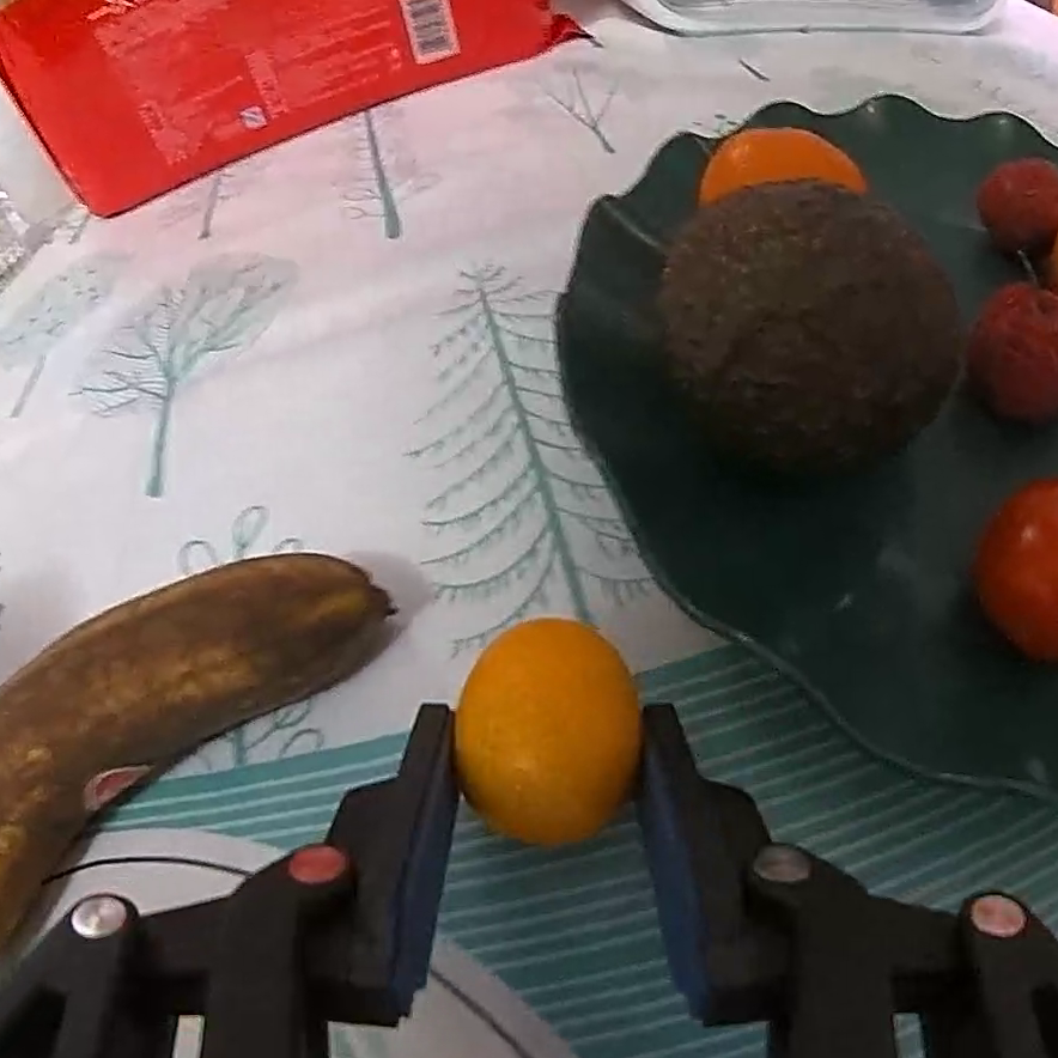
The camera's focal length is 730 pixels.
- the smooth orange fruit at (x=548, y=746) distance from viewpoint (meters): 0.103
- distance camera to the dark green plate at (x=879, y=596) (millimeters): 130
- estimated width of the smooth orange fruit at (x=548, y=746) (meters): 0.029
